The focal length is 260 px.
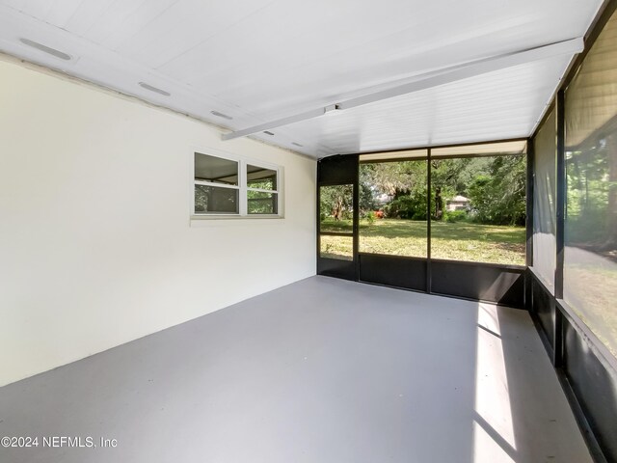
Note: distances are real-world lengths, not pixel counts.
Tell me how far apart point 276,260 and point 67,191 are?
311 cm

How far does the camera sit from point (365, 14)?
1.54m

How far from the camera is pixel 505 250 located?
5355mm

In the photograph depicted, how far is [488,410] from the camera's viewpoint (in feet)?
5.97

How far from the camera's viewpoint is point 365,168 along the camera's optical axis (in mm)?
6527

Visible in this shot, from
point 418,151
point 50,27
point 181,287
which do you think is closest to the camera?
point 50,27

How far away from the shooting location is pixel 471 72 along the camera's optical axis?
6.29ft

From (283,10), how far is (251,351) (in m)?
2.75

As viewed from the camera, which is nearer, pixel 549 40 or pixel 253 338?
pixel 549 40

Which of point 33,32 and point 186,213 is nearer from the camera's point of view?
point 33,32

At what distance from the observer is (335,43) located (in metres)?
1.81

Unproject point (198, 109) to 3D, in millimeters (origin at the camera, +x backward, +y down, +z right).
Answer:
(-3074, -1421, -1286)

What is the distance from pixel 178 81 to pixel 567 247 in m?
3.63

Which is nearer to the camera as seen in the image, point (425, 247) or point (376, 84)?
point (376, 84)

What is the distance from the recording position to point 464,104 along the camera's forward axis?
110 inches

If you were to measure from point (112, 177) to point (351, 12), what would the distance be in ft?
8.42

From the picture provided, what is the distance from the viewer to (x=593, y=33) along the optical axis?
5.20ft

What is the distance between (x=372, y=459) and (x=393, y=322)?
2.08m

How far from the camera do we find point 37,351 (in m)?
2.22

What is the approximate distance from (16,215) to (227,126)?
2392 mm

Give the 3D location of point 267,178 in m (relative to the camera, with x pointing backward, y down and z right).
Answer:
(-4.78, -0.95, -0.74)

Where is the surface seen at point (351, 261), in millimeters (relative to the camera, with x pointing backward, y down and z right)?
(-5574, 641, 906)

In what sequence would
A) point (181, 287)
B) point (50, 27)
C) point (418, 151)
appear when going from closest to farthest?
point (50, 27) → point (181, 287) → point (418, 151)
